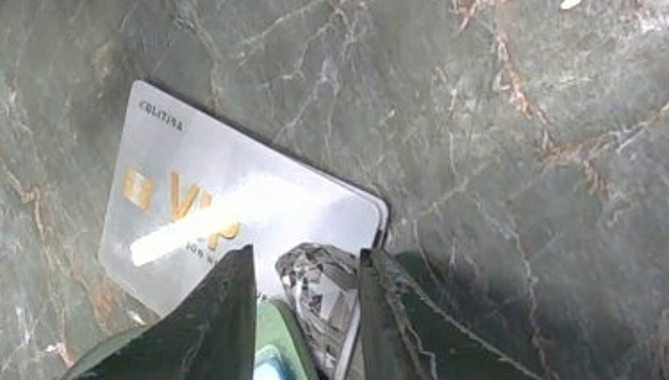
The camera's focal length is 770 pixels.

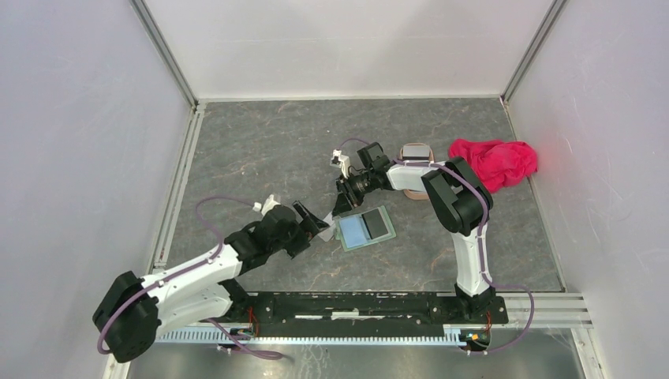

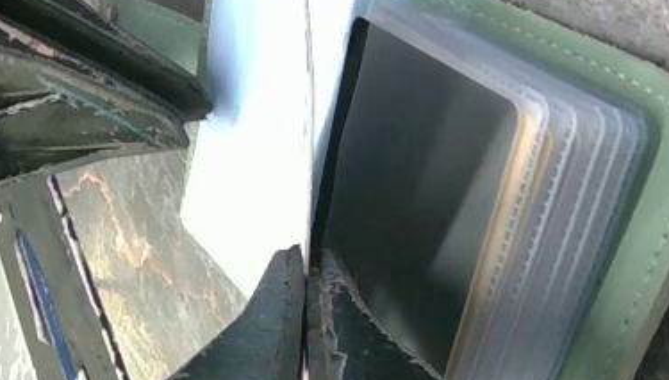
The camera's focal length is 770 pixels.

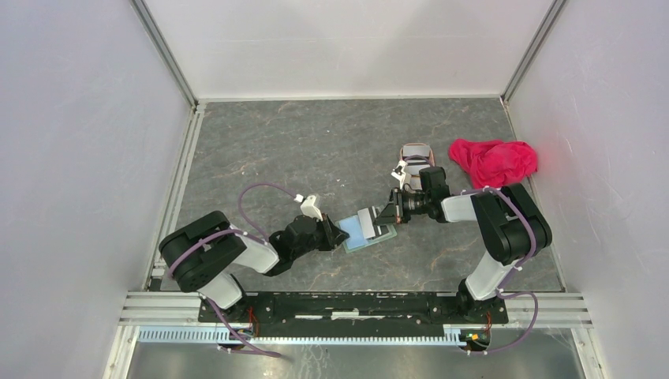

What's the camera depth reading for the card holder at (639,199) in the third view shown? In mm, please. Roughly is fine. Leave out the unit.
115
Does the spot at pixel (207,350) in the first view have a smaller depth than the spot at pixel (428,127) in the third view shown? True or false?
true
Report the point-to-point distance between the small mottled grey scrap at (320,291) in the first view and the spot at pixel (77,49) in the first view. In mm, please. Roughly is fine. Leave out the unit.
110
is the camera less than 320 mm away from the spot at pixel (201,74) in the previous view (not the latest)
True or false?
true
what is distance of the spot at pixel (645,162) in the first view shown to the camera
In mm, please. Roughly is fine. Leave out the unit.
121
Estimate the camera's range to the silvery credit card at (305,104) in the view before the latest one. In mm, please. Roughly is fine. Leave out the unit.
174
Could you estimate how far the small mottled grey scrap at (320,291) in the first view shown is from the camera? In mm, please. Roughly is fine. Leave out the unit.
164
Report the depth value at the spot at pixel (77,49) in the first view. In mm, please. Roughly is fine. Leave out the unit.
220
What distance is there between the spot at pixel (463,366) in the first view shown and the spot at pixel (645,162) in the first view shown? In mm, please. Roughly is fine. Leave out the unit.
52
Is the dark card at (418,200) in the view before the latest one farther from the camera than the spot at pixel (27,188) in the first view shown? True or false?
false
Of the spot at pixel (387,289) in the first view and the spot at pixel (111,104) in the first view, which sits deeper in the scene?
spot at pixel (111,104) in the first view
